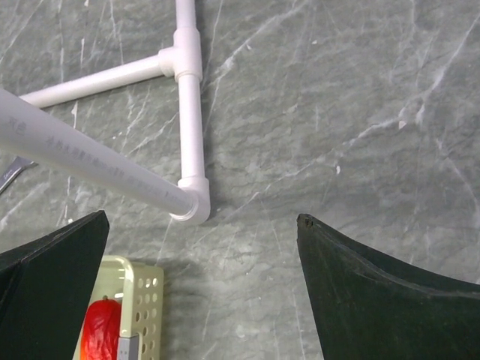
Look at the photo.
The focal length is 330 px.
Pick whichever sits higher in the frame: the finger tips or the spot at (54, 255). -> the finger tips
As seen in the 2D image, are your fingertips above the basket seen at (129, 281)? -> yes
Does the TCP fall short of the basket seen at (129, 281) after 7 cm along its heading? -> no
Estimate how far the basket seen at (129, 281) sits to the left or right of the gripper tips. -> 6.4 cm to the left
